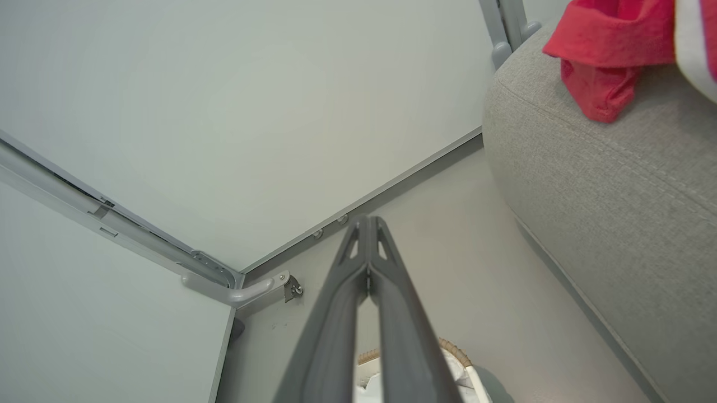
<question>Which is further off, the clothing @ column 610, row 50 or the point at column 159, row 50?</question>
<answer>the point at column 159, row 50</answer>
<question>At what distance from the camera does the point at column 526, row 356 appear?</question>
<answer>41.2 centimeters</answer>
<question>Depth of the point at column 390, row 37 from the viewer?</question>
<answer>53.8 centimeters</answer>
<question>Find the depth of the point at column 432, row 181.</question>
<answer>76.9 centimeters</answer>
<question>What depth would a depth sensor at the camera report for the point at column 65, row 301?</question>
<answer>49.1 centimeters</answer>
